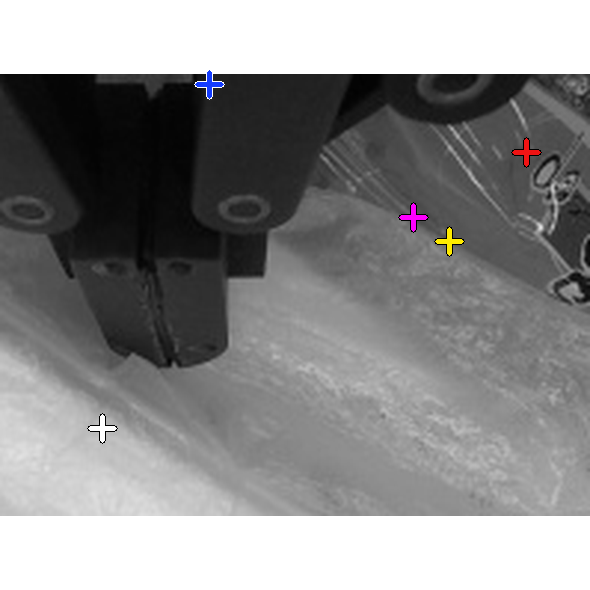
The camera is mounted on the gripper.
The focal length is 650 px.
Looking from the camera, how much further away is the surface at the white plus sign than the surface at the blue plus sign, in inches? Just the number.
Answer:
1.7
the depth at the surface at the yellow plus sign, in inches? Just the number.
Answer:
4.1
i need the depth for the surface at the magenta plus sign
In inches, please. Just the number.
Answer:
4.1
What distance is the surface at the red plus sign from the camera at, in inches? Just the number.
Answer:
4.0
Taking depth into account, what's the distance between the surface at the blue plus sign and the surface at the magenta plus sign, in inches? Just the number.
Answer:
2.2
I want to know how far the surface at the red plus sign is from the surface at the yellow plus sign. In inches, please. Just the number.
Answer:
0.7
